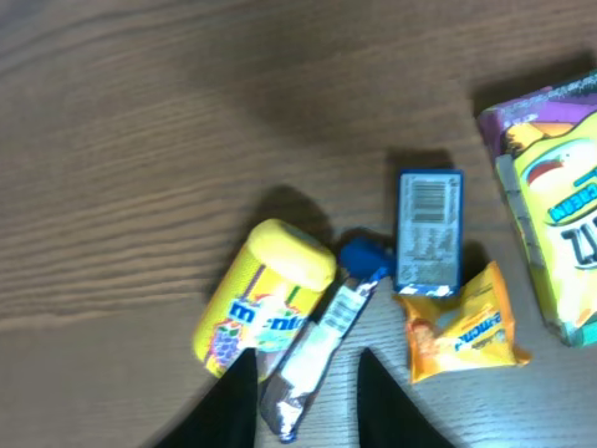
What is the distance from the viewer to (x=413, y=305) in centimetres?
24.7

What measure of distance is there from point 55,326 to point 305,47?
11.03 inches

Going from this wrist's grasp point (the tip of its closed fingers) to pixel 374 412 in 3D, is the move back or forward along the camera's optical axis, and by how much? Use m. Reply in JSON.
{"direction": "back", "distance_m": 0.031}

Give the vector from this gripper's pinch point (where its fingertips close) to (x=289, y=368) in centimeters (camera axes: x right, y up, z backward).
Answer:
(-0.6, -5.9, -16.3)

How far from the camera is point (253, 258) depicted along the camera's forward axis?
23.1 cm

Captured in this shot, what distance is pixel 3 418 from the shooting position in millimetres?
326

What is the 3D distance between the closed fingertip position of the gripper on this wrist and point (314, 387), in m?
0.177

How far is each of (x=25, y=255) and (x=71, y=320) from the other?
6.2cm

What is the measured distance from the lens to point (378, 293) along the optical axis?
0.896 ft

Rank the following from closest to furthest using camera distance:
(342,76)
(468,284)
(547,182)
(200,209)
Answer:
(547,182) < (468,284) < (342,76) < (200,209)

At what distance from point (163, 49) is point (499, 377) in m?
0.324

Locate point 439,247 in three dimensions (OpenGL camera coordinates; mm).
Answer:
(86, -14, -243)

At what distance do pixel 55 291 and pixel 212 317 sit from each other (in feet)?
0.503

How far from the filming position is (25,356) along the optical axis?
0.319 m

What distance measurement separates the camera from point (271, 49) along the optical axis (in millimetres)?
277

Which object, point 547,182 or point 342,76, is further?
point 342,76

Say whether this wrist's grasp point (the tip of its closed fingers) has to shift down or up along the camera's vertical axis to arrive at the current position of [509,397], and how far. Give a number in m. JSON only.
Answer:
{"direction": "down", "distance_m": 0.081}

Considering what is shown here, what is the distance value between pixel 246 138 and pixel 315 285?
4.59 inches

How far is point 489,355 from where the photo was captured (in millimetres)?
236

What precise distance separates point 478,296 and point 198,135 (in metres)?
0.213

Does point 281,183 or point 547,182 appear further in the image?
point 281,183

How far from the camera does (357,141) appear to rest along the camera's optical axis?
0.887 ft

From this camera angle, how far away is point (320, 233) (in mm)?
277

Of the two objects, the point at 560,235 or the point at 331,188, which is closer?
the point at 560,235

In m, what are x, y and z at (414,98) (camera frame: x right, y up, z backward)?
(0.076, 0.082, -0.264)

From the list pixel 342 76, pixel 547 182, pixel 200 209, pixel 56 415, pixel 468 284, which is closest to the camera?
pixel 547 182

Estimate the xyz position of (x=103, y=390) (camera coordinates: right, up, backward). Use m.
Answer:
(-0.149, -0.127, -0.310)
